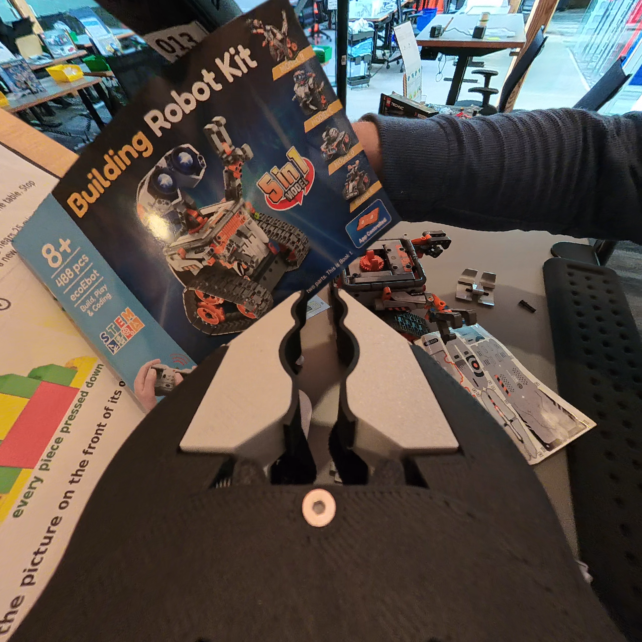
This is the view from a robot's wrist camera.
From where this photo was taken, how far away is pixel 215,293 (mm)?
140 millimeters
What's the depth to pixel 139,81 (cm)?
239.6 centimeters
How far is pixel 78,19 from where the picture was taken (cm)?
332.2 centimeters
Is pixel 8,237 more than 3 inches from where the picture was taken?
yes
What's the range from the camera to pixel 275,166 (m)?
0.135 meters
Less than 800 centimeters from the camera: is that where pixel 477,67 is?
yes
